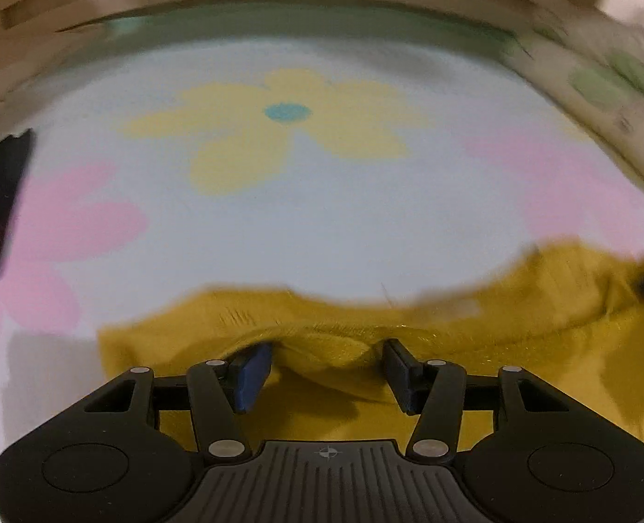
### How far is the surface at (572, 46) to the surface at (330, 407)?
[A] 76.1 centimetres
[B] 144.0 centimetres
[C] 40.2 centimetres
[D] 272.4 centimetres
A

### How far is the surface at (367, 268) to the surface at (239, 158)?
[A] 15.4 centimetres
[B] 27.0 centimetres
A

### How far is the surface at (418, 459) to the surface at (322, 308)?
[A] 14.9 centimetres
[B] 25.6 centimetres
A

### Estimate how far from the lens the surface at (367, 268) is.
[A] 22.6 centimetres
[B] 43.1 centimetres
A

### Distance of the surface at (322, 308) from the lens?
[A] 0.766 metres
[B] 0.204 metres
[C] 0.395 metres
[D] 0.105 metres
B

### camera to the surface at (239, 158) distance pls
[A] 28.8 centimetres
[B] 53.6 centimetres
A

